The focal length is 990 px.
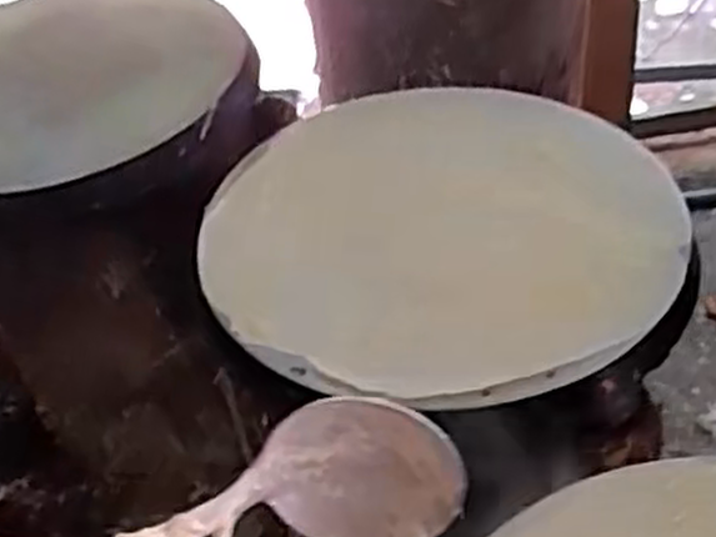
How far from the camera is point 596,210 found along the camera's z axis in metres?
0.816

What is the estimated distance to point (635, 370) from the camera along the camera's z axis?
0.721 m

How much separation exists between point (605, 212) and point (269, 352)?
0.989 feet

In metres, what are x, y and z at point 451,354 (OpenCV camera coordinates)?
(0.072, 0.065, 0.745)

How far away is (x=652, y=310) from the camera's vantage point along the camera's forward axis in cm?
73.7

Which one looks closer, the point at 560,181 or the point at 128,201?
the point at 560,181

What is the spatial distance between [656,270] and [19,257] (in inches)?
24.49

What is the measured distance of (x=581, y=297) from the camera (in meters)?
0.767

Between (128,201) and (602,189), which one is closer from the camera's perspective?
(602,189)

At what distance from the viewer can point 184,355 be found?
3.629 ft

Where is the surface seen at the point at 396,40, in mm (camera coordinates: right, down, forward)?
(49, -274, 1226)

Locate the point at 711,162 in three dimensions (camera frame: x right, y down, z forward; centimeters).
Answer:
(84.3, -24.9, 234.0)

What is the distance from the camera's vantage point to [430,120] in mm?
908

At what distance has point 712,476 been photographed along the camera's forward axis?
59.8 cm

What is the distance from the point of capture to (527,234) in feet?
2.646

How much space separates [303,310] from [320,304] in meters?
0.015

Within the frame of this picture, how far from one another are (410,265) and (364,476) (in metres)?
0.329

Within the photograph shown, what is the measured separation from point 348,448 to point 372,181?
1.345 feet

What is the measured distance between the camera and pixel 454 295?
779 mm

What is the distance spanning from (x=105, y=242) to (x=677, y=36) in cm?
204.7
